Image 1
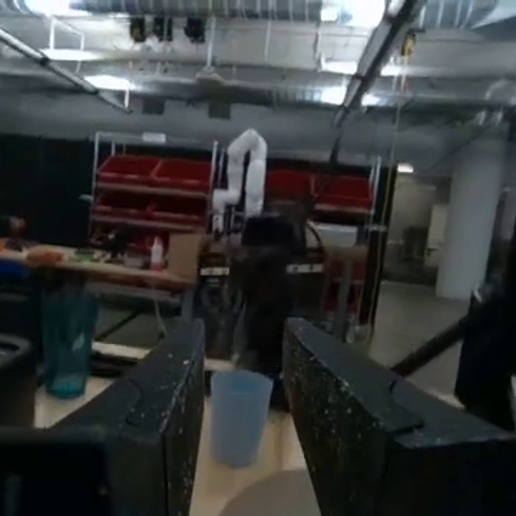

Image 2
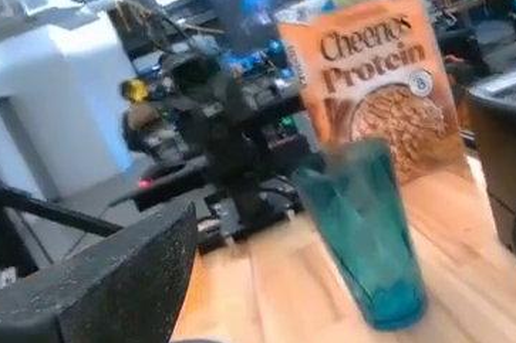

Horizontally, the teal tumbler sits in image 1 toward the left.
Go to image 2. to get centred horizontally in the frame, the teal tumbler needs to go left.
